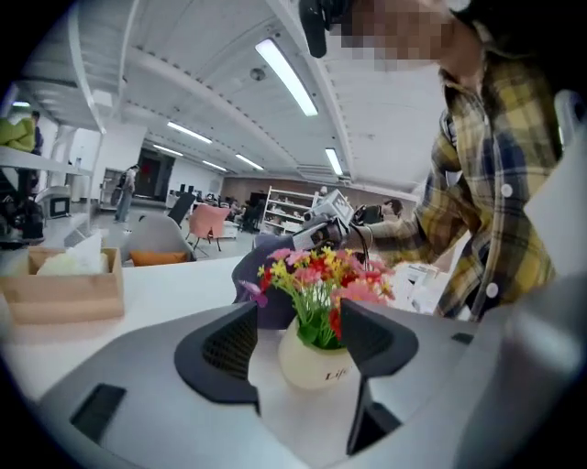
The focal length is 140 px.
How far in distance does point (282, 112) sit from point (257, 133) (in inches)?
37.68

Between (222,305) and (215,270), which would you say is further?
(215,270)

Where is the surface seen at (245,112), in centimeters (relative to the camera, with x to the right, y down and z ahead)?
(-106.4, -255.4, 225.8)

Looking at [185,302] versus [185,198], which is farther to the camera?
[185,198]

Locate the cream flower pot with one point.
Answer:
(315, 362)

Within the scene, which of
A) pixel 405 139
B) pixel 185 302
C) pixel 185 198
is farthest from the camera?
pixel 405 139

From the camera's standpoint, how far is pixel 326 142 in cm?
289.6

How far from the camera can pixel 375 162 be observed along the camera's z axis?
306.9cm

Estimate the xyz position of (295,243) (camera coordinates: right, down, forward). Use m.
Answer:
(-0.001, 0.017, 0.241)

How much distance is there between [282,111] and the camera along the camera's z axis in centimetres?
213.0

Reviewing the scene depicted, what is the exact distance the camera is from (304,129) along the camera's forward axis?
2.600 metres

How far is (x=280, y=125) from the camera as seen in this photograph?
2.598m

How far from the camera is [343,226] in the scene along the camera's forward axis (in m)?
0.276

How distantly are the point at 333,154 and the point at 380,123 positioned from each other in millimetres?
1139

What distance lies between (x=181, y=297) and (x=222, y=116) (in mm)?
3892

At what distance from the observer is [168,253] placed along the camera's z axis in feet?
2.371

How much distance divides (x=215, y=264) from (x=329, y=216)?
0.410 meters

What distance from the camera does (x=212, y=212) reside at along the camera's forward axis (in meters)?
2.124
